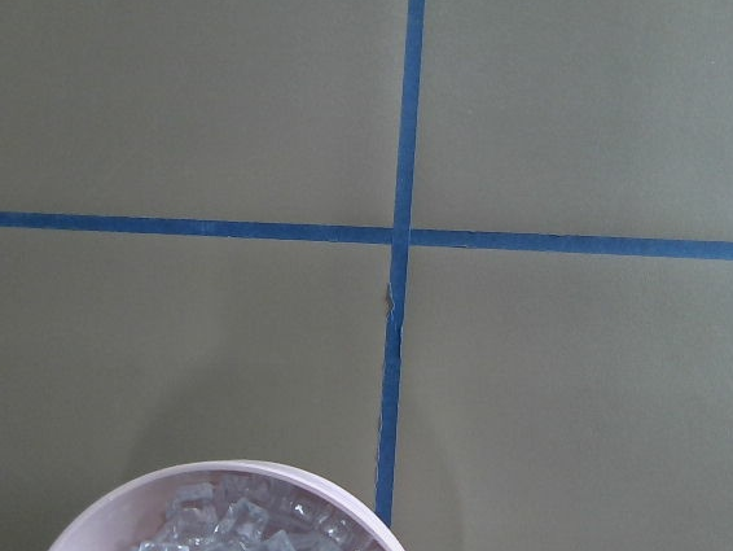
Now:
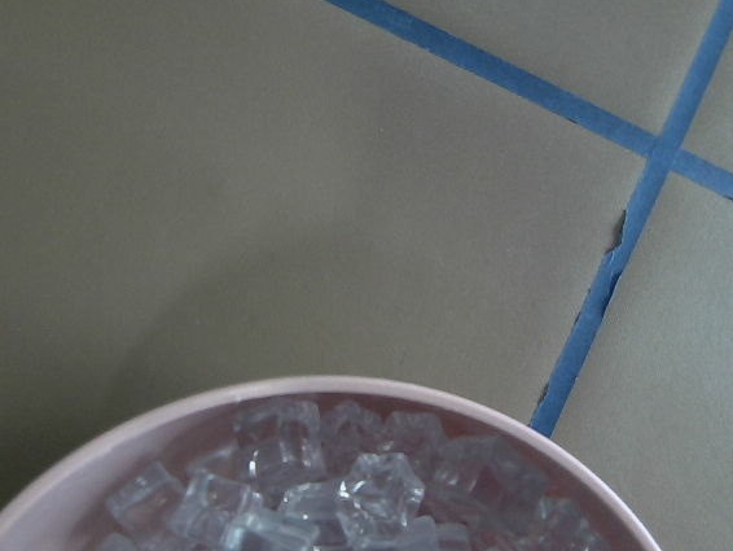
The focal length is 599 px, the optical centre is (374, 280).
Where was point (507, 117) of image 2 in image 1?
[291, 256]
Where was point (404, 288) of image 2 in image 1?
[266, 387]
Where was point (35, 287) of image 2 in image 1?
[59, 464]
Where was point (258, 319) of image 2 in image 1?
[186, 438]
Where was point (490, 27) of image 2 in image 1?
[261, 207]
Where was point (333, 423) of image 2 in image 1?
[219, 491]
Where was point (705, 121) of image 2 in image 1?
[419, 204]
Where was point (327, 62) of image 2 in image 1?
[174, 269]
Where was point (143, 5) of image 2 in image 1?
[65, 280]
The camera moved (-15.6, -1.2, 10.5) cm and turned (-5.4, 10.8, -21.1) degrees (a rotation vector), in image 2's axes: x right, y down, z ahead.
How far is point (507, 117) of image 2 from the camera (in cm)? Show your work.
Match in image 1: (291, 256)
Lens distortion: small
Corrected for the turn = (291, 256) rotated by (5.4, -10.8, 21.1) degrees = (198, 147)
Shift in x = 198 - 507 = -309 px
Pixels from centre = 198 - 374 = -176 px
Depth = (focal length · move right - pixels from centre · move ahead) / shift = (599 · (-15.6) - (-176) · 10.5) / (-309) = (-9344.4 - (-1848)) / (-309) = -7496.4 / (-309) = 24.3 cm
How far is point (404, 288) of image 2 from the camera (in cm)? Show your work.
Match in image 1: (266, 387)
Lens distortion: small
Corrected for the turn = (266, 387) rotated by (5.4, -10.8, 21.1) degrees = (125, 266)
Shift in x = 125 - 404 = -279 px
Pixels from centre = 125 - 374 = -249 px
Depth = (focal length · move right - pixels from centre · move ahead) / shift = (599 · (-15.6) - (-249) · 10.5) / (-279) = (-9344.4 - (-2614.5)) / (-279) = -6729.9 / (-279) = 24.1 cm
